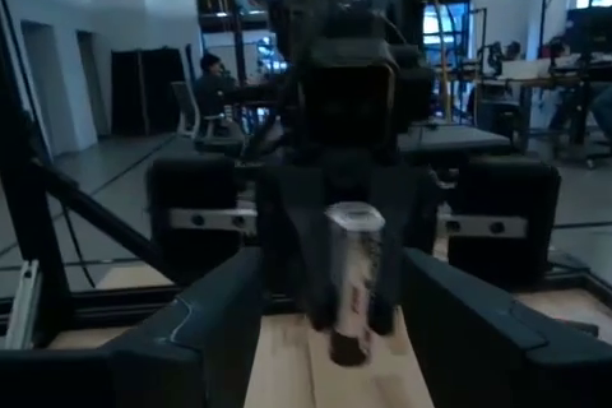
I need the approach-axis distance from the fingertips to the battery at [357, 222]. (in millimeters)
Roughly 6 millimetres.
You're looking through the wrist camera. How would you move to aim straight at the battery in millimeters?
8 millimetres right and 9 millimetres up.
